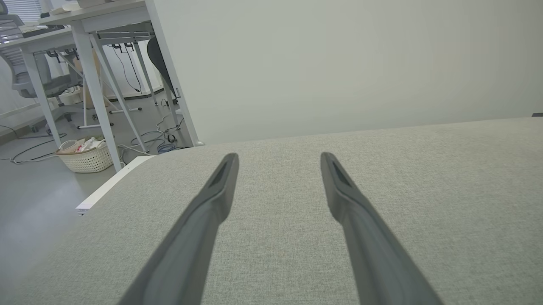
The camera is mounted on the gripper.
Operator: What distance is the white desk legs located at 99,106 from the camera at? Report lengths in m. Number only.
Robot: 0.982
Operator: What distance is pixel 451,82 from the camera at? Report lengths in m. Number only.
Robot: 0.598
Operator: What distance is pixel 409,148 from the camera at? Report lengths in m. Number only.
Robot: 0.381
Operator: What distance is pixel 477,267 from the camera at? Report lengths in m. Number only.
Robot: 0.192
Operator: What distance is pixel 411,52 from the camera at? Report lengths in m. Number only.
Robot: 0.574
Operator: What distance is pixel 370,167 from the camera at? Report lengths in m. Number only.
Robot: 0.344
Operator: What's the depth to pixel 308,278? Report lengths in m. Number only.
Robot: 0.210
